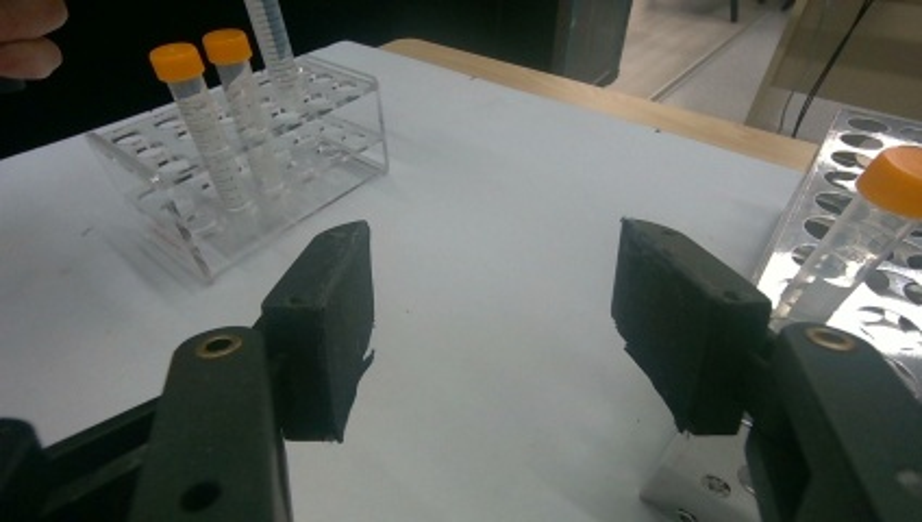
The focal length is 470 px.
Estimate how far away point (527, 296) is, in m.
0.27
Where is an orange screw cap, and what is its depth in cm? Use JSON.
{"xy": [229, 51], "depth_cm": 23.4}
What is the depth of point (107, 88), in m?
0.61
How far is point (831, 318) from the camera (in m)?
0.16
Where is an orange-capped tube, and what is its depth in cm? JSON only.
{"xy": [879, 220], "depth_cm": 13.3}
